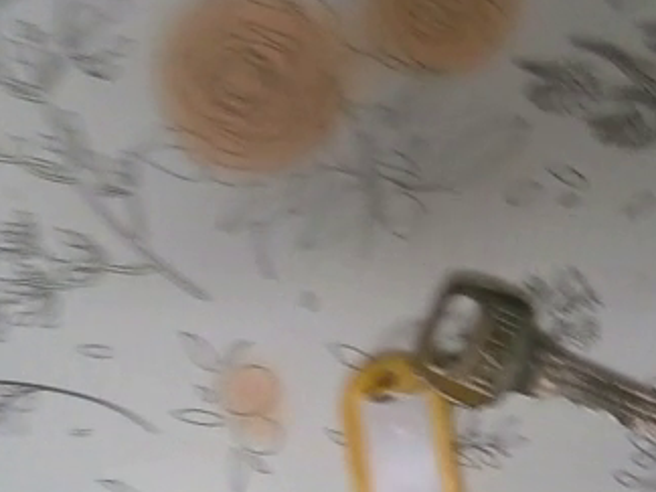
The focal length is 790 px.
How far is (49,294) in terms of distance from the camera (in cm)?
17.5

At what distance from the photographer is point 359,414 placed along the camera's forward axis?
166 millimetres

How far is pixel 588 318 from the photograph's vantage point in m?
0.157

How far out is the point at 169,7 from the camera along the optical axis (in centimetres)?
16.4

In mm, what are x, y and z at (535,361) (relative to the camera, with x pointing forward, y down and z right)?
(159, 23, 41)

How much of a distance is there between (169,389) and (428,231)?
0.217 ft

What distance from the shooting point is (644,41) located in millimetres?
150

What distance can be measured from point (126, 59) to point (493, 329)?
9.5 cm

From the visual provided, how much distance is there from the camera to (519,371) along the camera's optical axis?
0.160 metres

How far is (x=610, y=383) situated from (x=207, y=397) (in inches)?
3.26

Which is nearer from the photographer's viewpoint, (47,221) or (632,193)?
(632,193)

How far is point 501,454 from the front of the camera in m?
0.162

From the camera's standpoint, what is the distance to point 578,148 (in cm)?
15.4

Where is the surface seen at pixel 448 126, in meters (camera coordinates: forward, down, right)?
(0.157, -0.023, 0.024)

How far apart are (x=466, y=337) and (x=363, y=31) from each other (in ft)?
0.211

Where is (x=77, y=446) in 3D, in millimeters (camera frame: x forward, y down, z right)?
(178, 46, -57)

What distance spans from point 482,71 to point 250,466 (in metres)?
0.096

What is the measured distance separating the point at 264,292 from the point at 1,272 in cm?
6.2

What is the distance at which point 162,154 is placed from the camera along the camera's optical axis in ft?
0.549
